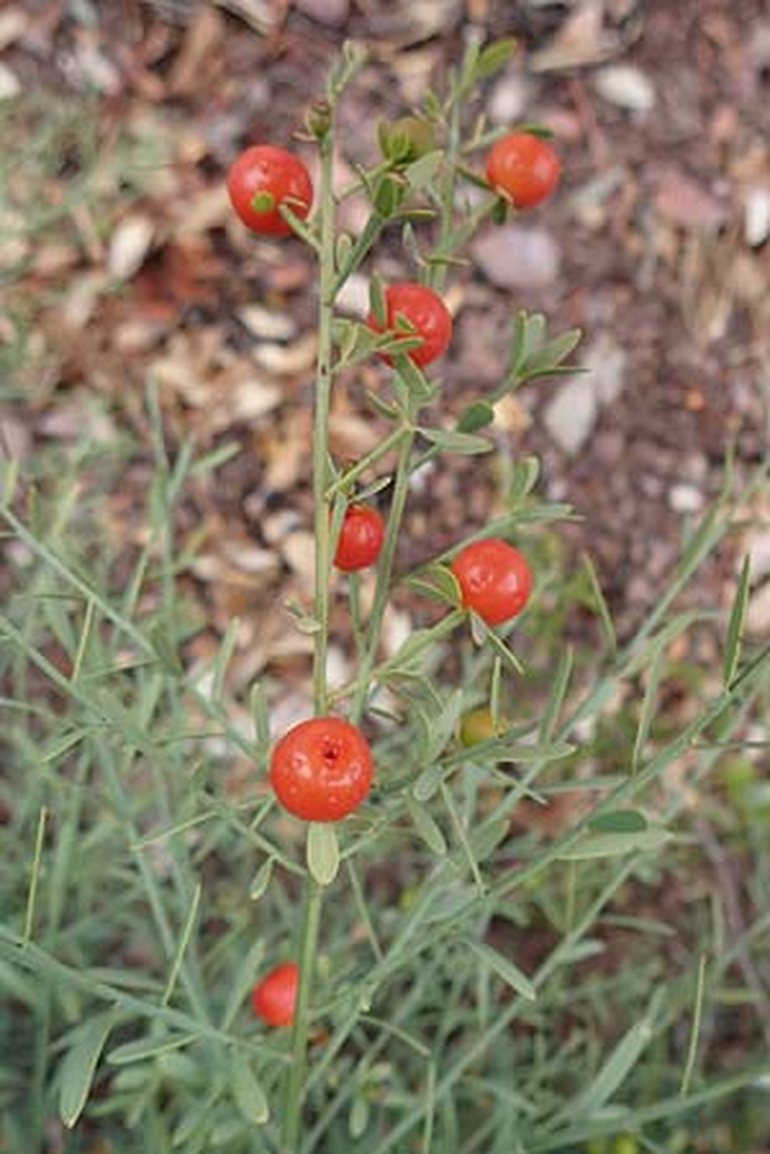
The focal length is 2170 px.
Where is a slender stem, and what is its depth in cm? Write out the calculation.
Location: (324, 429)
Opposite edges: (319, 711), (329, 132)
Size in the image = √((329 - 319)² + (711 - 132)²) = 579 px
Real size ≈ 4.3 cm
Distance = focal length · real size / size in the image = 2170 · 4.3 / 579 = 16.1 cm
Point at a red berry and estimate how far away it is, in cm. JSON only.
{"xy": [322, 770], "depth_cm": 15.5}
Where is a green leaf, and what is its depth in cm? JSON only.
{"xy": [735, 624], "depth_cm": 16.0}
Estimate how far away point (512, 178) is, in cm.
17.1
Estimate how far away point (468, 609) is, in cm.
16.5
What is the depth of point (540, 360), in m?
0.168
